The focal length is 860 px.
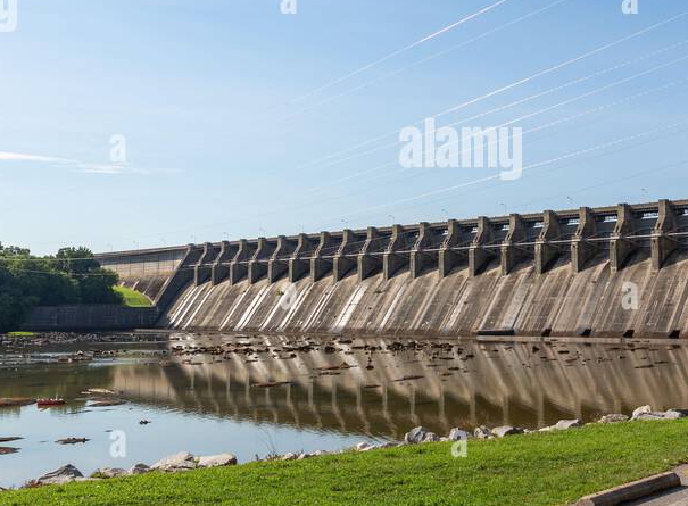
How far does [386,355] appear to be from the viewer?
213ft

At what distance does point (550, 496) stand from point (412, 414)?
2348 centimetres

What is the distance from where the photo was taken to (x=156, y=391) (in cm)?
5030

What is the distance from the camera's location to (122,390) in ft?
168

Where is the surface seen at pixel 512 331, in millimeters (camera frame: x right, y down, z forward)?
(14827, 6835, 74141)

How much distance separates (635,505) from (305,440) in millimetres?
20099

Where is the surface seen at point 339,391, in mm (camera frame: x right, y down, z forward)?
(-70, 7095, 45127)

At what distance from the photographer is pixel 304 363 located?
62970 millimetres

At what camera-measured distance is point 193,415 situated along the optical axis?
39856 mm

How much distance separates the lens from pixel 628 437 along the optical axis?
17499mm

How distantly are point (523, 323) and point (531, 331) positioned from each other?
1471 millimetres

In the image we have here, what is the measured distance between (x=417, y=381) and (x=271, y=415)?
1134cm

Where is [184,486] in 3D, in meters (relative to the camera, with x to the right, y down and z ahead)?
(-2.47, 3.71, 14.48)

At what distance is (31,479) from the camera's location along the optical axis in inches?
874

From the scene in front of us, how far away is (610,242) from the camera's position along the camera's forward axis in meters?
71.5

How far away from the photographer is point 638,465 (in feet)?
45.7
